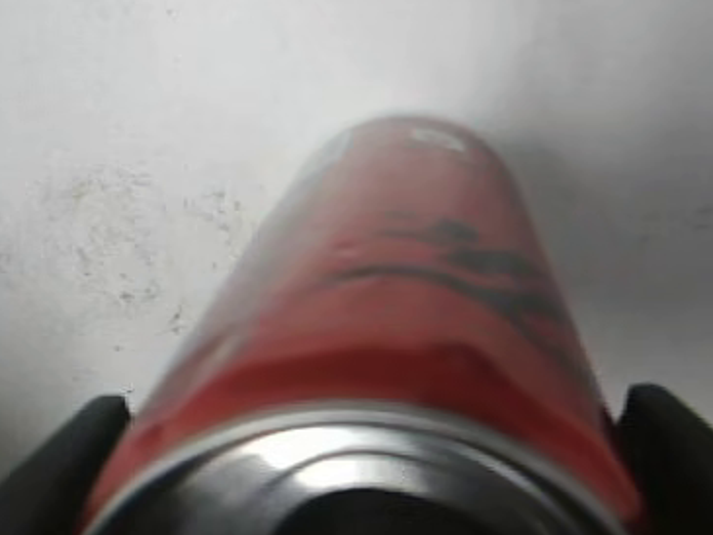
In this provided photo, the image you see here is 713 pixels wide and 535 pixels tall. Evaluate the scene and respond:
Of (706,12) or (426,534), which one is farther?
(706,12)

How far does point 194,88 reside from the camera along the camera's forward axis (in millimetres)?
211

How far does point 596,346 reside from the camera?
22.3 cm

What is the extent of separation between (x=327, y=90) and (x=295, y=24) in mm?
15

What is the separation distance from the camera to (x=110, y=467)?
0.090 m

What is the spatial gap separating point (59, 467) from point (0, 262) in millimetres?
139

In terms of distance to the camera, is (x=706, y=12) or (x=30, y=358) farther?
(x=30, y=358)

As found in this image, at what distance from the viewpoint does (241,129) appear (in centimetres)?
21.3

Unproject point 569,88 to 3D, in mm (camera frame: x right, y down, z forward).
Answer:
(46, -39, 206)

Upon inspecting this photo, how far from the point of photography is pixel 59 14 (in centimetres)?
20.9

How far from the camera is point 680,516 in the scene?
9.5 centimetres

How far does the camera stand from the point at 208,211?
219 mm

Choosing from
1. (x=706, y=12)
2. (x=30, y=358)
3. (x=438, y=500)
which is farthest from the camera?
(x=30, y=358)

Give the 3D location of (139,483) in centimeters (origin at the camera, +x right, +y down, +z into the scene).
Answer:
(-1.9, 1.9, 8.5)

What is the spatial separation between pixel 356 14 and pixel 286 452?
0.140 m

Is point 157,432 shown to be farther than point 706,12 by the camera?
No

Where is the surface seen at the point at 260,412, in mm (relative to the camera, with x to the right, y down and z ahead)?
(-8, 13, 83)

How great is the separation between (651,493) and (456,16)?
5.00 inches

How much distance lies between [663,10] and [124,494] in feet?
0.527

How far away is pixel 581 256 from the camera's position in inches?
8.52

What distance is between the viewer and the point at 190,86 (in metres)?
0.211

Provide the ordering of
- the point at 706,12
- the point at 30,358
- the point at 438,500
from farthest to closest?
the point at 30,358 → the point at 706,12 → the point at 438,500
